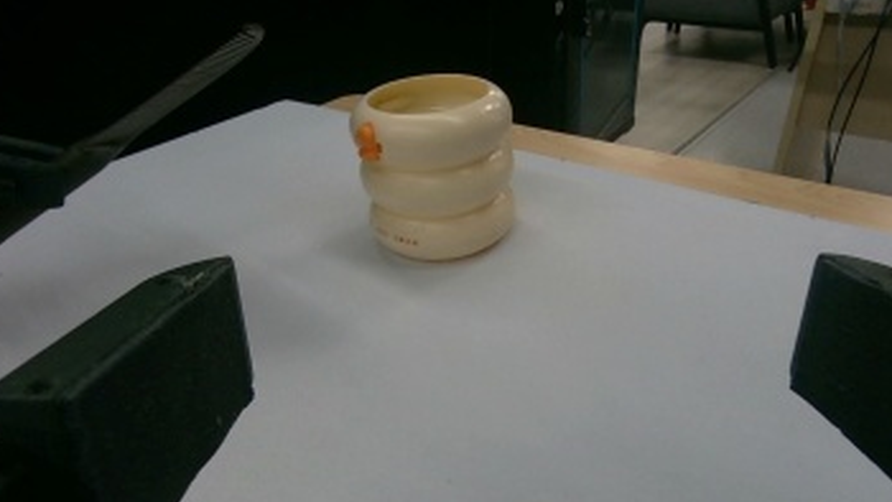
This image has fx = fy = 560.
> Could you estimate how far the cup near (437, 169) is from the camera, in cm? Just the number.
33.2
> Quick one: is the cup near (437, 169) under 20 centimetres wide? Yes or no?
Yes
